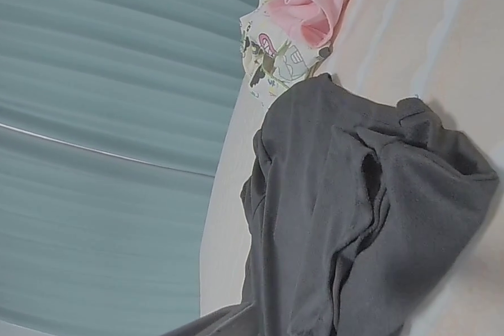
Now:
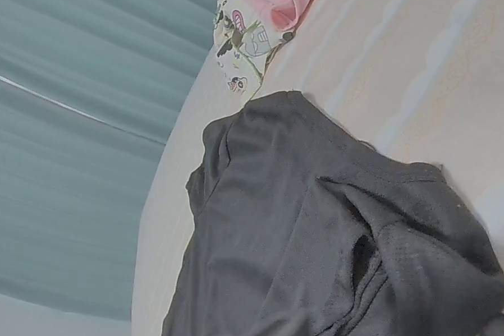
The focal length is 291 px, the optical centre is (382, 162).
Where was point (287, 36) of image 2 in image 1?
[324, 52]
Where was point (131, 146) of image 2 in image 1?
[180, 183]
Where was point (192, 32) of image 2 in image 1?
[222, 64]
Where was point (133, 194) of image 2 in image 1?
[189, 229]
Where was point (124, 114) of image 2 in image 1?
[170, 153]
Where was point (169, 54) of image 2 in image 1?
[204, 89]
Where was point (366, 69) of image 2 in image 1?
[439, 79]
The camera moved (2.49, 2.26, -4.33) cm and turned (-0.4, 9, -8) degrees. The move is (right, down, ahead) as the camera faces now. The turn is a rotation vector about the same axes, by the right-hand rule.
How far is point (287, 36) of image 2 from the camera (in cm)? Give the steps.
Match in image 1: (324, 52)
Lens distortion: too large to triangulate
Depth: about 33.7 cm
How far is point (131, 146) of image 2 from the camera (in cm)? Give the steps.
Match in image 1: (180, 183)
Lens distortion: too large to triangulate
Depth: about 134.9 cm
